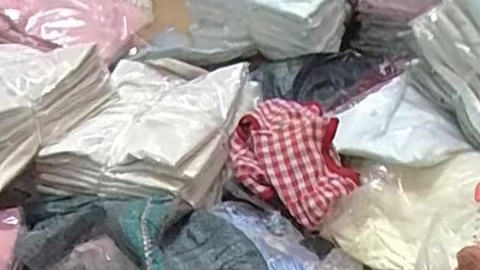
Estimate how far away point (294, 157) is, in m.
0.721
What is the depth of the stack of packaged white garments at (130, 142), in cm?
81.3
